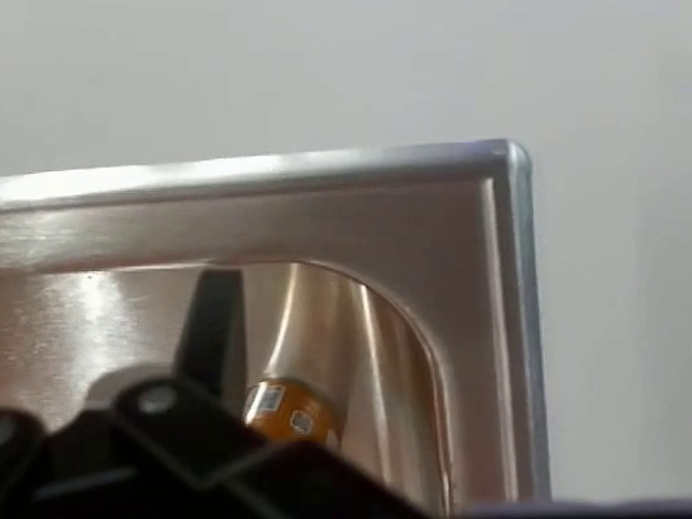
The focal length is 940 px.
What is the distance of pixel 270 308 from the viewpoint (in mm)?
305

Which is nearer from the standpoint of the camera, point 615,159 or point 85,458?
point 85,458

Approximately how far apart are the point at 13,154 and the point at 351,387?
13.2 cm

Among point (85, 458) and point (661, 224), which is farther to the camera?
point (661, 224)

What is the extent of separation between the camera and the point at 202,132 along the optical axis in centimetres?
28.0

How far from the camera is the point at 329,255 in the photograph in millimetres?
286

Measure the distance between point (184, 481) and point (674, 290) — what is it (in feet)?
0.688

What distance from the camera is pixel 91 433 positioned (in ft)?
0.383

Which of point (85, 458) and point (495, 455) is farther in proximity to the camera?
point (495, 455)

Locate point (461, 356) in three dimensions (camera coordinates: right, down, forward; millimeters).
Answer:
(35, 29, 290)

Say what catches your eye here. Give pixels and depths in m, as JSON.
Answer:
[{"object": "can", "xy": [296, 410], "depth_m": 0.309}]

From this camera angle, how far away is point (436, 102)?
266 millimetres

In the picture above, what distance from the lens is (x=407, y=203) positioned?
10.87 inches

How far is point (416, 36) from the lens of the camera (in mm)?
260

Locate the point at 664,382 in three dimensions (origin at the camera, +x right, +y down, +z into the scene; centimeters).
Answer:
(9.6, 3.7, 28.9)

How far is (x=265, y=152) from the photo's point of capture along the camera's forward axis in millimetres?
281

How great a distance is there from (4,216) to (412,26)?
14.3 cm
